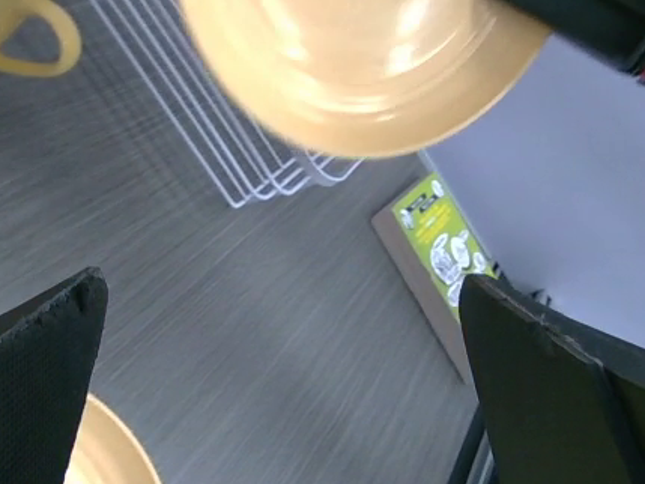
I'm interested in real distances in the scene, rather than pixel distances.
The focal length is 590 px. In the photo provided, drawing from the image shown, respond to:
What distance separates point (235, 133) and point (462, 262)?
0.962 feet

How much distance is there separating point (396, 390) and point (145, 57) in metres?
0.35

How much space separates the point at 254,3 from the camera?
0.23 meters

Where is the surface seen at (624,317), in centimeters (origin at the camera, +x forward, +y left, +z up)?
(80.0, -40.0, -10.0)

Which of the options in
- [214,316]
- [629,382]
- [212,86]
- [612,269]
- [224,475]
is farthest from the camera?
[612,269]

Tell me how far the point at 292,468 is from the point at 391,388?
0.14 m

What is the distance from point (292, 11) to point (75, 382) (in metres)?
0.18

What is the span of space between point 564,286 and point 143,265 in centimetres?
62.3

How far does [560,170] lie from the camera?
74.7cm

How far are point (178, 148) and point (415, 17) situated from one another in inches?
8.96

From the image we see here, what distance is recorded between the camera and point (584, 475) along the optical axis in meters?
0.09

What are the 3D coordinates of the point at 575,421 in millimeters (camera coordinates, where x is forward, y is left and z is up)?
(93, -39, -27)

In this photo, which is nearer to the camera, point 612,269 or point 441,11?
point 441,11

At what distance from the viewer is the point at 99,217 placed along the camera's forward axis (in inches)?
14.73

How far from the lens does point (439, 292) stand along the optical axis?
592 millimetres

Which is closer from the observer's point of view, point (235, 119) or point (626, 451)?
point (626, 451)

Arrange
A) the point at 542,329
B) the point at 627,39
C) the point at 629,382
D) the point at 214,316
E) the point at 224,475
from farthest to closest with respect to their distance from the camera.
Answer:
the point at 214,316
the point at 224,475
the point at 627,39
the point at 542,329
the point at 629,382

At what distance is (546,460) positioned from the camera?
10.3 centimetres

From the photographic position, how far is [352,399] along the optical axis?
19.21 inches

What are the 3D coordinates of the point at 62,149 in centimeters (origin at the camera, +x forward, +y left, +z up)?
(37.0, 16.7, 5.9)

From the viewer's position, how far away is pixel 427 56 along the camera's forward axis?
0.29 meters

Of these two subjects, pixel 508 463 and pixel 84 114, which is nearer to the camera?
pixel 508 463

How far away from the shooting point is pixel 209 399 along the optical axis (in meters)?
0.39
